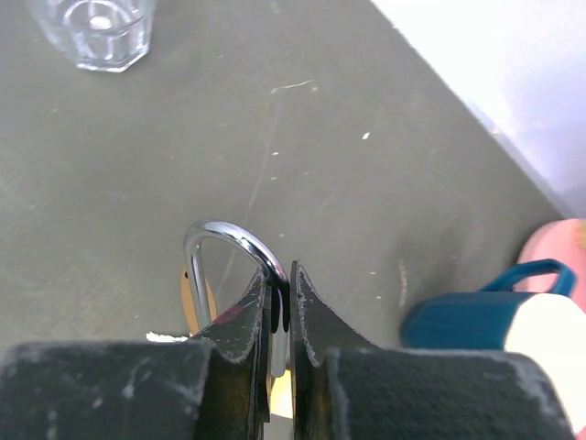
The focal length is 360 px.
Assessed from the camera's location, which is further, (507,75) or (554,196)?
(554,196)

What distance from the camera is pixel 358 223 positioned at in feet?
1.018

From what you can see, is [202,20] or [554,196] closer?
[202,20]

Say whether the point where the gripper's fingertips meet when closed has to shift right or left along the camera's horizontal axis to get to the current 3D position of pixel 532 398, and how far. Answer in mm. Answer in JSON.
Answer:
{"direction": "right", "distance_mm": 25}

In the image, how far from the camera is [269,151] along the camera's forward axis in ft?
0.952

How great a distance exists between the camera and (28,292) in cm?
22.0

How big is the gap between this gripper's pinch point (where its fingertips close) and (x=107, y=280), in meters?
0.149

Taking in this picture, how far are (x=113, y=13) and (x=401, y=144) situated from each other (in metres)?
0.259

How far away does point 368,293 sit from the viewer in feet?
0.998

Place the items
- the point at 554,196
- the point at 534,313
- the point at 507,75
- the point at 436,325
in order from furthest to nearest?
the point at 554,196, the point at 507,75, the point at 436,325, the point at 534,313

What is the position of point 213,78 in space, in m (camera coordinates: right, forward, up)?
(-0.062, 0.282, 0.114)

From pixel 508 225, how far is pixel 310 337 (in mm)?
372

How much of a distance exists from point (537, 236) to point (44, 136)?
436 mm

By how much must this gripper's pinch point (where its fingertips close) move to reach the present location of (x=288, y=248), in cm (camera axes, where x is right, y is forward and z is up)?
(0.0, 13.6, 0.0)

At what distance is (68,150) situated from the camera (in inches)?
9.38

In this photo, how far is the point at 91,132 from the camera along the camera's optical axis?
0.245 m

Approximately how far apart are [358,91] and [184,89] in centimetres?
15.6

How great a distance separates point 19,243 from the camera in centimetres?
22.1

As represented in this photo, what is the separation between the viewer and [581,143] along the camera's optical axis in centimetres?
37.3

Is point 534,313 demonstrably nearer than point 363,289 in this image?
Yes

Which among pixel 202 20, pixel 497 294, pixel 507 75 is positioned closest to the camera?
pixel 497 294

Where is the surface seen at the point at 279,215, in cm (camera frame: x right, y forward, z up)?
(-1.0, 28.6, 0.6)

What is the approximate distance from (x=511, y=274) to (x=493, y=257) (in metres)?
0.080

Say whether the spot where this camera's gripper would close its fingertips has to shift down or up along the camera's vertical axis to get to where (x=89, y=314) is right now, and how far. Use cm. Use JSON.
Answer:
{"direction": "down", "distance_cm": 3.9}

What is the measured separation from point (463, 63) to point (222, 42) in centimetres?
25.7

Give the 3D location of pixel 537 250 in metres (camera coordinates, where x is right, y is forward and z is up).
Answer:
(0.240, 0.347, -0.027)

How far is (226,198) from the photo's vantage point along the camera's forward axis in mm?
272
